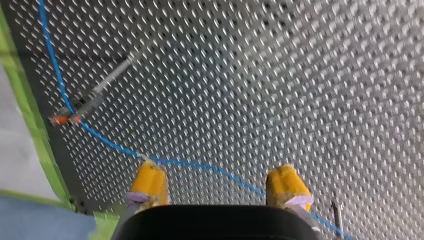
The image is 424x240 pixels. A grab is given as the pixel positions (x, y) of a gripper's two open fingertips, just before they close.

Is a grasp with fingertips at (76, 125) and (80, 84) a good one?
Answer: Yes

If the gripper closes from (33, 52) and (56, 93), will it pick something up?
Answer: No

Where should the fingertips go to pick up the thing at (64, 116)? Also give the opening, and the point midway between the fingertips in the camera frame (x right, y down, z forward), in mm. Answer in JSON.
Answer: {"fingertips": [[73, 93], [83, 117]], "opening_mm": 31, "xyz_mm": [-153, -26, 345]}

